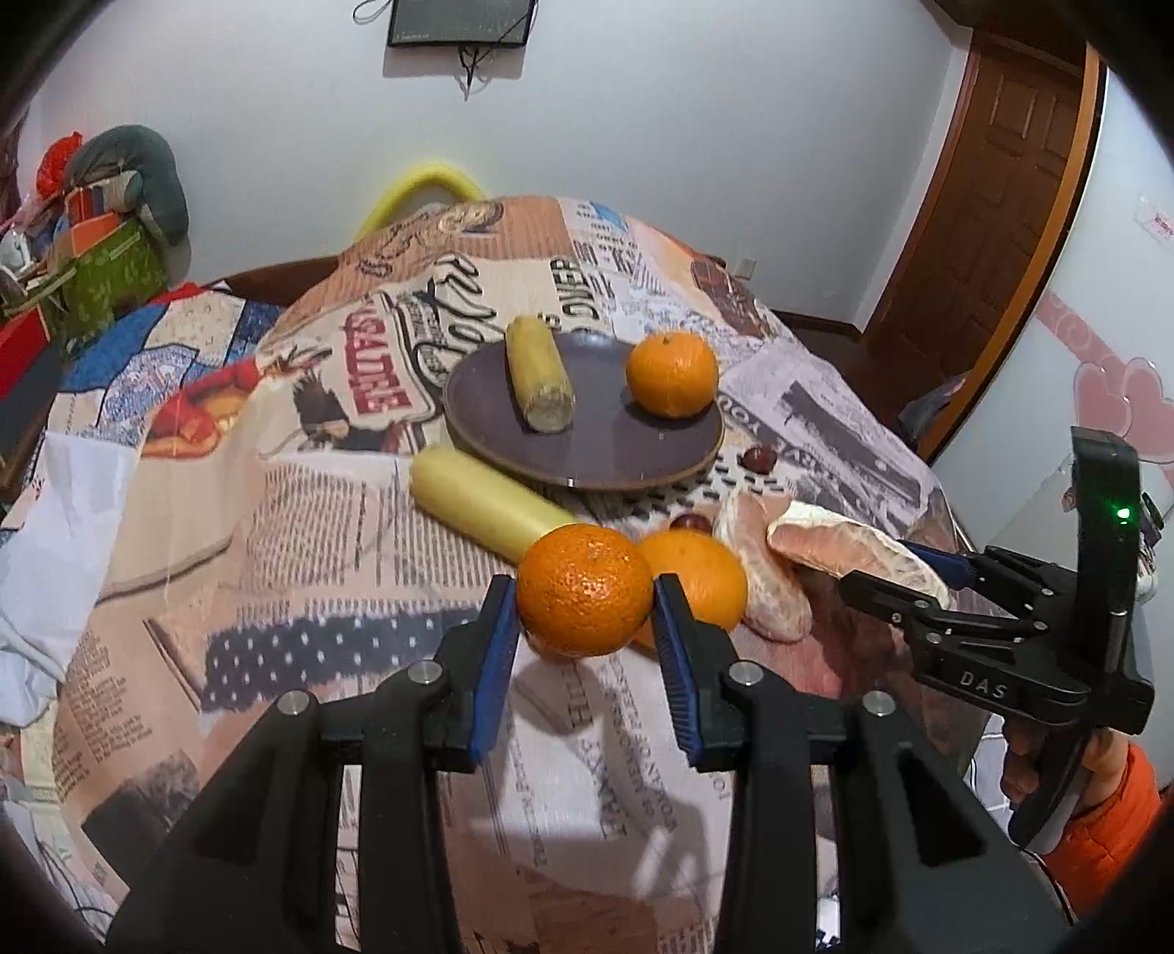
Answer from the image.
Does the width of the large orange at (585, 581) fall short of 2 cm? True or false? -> false
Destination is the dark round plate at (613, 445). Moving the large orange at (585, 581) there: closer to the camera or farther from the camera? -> farther
